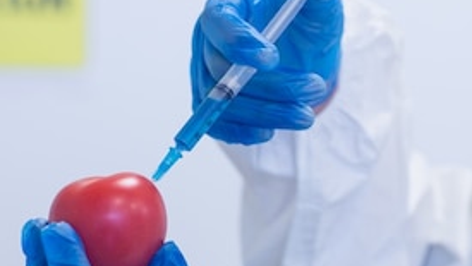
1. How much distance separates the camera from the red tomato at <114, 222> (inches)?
About 43.1 in
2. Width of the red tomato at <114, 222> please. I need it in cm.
About 5.7 cm
